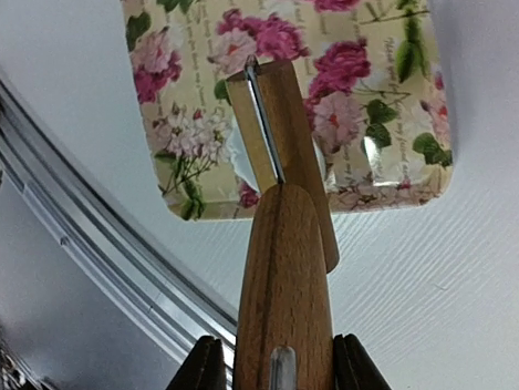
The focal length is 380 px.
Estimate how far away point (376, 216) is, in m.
0.247
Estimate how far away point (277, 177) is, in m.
0.147
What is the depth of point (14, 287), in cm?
46.3
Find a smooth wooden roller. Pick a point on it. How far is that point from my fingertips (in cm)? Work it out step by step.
Where the fingertips would meet: at (291, 349), depth: about 9.4 cm
Smooth wooden roller: at (284, 306), depth: about 9.1 cm
Forward = object depth - fingertip depth = 9.1 - 9.4 = -0.3 cm
Right of the fingertips: about -0.2 cm
Down from the fingertips: about -1.4 cm
Distance = sqrt(forward^2 + right^2 + down^2) = sqrt((-0.3)^2 + (-0.2)^2 + (-1.4)^2) = 1.4 cm
